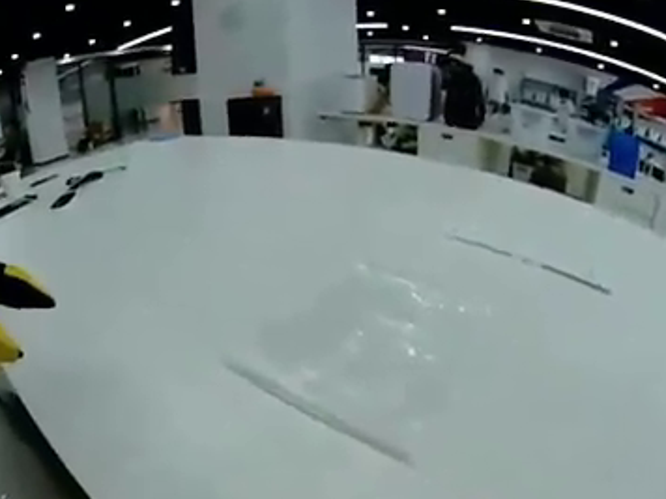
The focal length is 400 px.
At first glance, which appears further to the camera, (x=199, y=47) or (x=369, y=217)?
(x=199, y=47)

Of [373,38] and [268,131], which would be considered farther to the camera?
[373,38]

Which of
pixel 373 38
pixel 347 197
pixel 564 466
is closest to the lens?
pixel 564 466

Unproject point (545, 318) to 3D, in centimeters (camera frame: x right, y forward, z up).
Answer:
(24.8, 40.7, -6.8)

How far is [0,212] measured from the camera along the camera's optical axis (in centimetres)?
81.0

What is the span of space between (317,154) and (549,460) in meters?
1.085

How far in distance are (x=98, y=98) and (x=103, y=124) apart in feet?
1.530

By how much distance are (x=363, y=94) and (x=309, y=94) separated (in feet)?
1.477

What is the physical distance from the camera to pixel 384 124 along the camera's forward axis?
2.801 m

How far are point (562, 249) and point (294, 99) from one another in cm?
251.8

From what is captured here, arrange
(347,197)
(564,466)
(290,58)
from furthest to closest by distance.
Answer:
(290,58), (347,197), (564,466)

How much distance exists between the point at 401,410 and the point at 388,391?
23 millimetres

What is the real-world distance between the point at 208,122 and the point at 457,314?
3.240 m

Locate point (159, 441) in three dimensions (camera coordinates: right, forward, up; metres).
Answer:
(-0.120, 0.233, -0.133)

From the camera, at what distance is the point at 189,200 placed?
75.4cm

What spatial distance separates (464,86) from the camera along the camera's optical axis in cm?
240.2

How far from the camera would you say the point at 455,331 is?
0.375m

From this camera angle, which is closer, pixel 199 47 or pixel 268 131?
pixel 268 131

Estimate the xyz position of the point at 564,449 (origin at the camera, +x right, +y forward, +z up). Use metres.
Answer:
(0.185, 0.238, -0.140)

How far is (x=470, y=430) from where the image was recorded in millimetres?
260

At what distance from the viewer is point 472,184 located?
0.960 meters

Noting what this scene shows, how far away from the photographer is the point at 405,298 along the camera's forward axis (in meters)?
0.430

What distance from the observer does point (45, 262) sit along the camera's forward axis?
49.8cm
